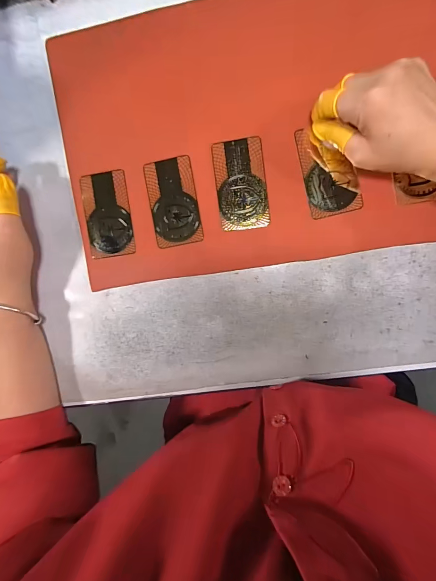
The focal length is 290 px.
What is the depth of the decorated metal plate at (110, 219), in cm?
29.9
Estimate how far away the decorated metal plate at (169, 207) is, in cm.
29.1
